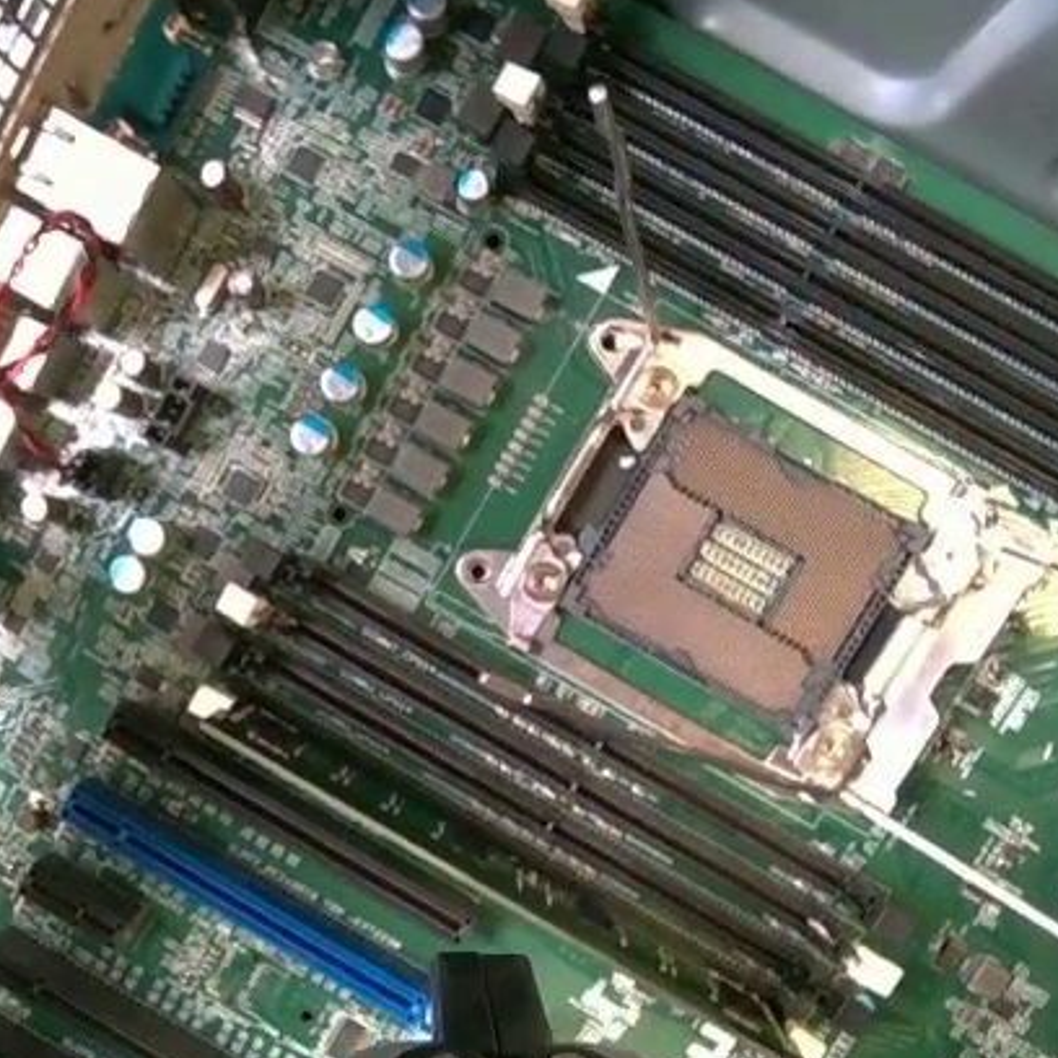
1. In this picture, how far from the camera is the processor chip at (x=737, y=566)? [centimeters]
about 21.5 cm
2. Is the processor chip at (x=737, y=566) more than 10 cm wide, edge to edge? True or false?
false
